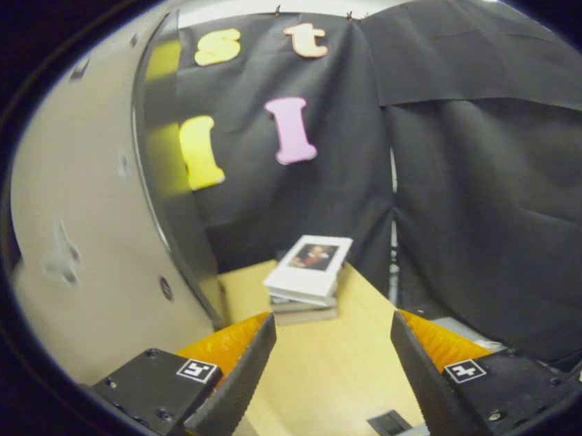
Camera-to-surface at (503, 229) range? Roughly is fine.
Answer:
Its depth is about 57 cm.
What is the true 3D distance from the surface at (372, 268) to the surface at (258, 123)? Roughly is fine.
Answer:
About 89 cm apart.
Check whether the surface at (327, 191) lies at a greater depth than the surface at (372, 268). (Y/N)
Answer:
N.
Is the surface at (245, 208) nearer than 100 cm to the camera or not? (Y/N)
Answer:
Y.
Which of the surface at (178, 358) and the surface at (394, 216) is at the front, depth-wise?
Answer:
The surface at (178, 358) is in front.
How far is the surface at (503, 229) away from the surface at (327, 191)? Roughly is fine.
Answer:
roughly 71 cm
